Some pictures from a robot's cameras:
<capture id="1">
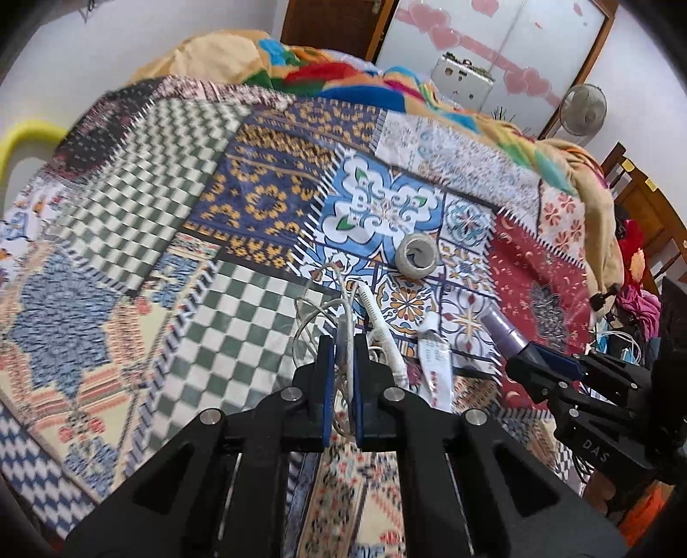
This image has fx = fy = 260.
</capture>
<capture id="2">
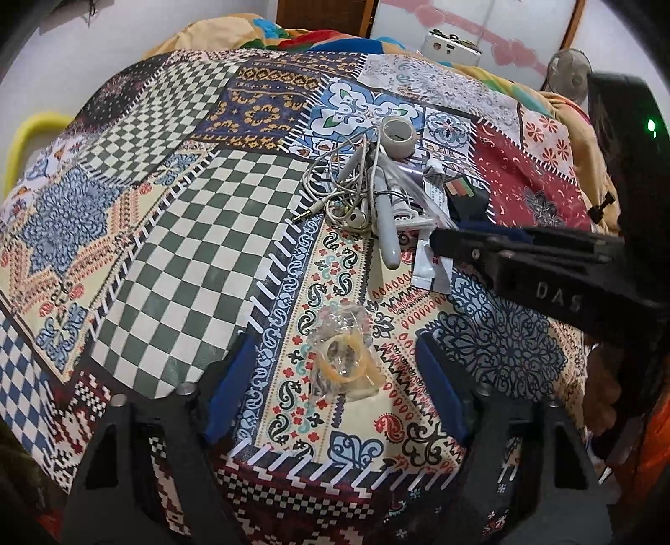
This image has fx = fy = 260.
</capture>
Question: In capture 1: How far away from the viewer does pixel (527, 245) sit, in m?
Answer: 0.288m.

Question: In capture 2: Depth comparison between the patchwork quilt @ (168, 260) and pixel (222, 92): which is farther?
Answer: Pixel (222, 92).

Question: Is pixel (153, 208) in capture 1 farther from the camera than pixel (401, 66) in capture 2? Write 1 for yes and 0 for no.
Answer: 0

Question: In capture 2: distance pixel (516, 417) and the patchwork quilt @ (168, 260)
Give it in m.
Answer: 0.188m.

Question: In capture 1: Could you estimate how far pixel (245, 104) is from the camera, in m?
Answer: 0.273m.

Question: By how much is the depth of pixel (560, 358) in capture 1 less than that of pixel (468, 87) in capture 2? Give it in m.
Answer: 0.136m.

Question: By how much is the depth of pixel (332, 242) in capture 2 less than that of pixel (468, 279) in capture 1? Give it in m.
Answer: 0.087m.

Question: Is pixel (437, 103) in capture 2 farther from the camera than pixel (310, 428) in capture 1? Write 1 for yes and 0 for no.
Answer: 1

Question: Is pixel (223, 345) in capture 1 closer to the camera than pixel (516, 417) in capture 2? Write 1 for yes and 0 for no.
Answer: 0

